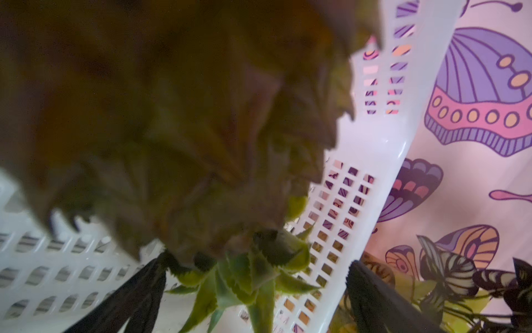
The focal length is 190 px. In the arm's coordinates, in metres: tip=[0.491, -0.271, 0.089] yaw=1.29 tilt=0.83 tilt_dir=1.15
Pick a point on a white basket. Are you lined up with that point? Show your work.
White basket: at (58, 276)
Going straight down, the gripper lands at: (257, 268)
Error right in the picture ≈ -0.071 m
Error up in the picture ≈ -0.005 m
Picture right, in the arm's axes = (cos(yaw), sin(yaw)) = (cos(1.29), sin(1.29)) = (0.277, 0.961)
Picture up, in the arm's axes = (-sin(yaw), cos(yaw)) = (-0.961, 0.277)
Move = error right × picture right + error up × picture up = -0.071 × (0.277, 0.961) + (-0.005) × (-0.961, 0.277) = (-0.015, -0.070) m
New position = tip + move = (0.491, -0.271) + (-0.015, -0.070) = (0.476, -0.341) m
Length of the move = √((-0.015)² + (-0.070)²) = 0.072 m
Lined up (within 0.02 m)? 0.072 ≥ 0.02, so no
